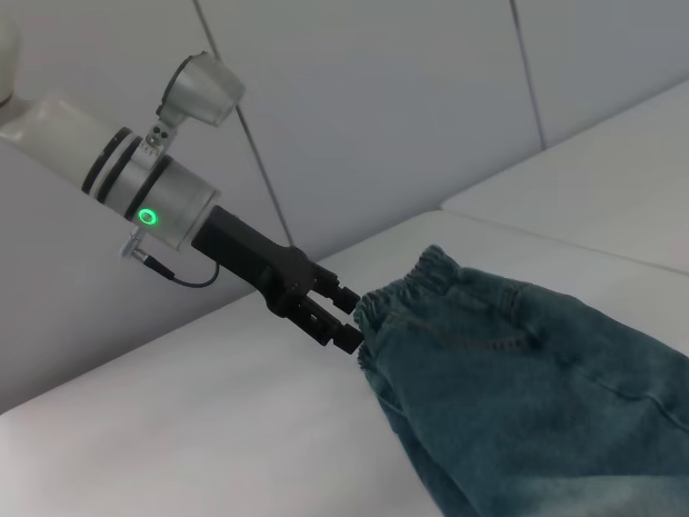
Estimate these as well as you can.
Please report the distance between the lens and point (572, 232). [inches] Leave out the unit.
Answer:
27.4
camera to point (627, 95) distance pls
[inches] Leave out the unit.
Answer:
39.6
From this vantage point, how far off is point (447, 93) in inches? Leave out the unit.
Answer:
35.2
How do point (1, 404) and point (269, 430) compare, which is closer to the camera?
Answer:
point (269, 430)
